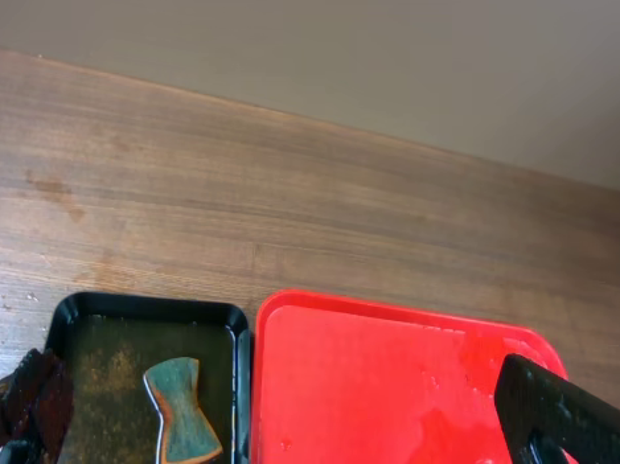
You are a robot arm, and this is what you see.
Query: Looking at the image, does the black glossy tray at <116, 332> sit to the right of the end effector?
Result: Nope.
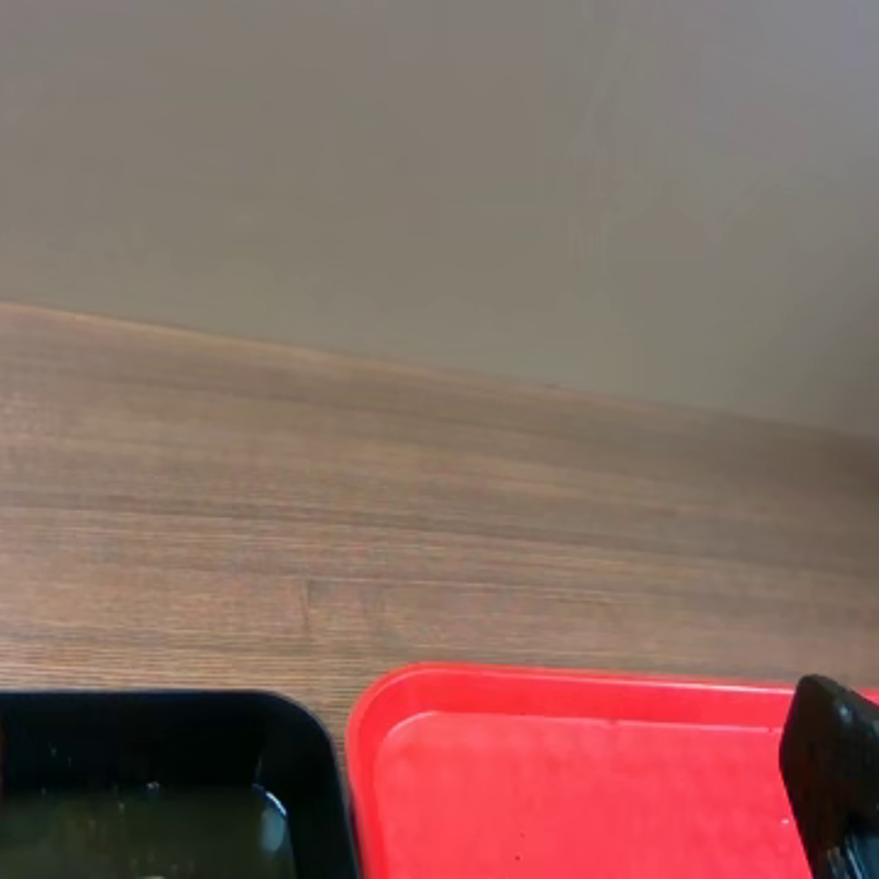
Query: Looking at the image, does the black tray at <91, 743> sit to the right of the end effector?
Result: Nope.
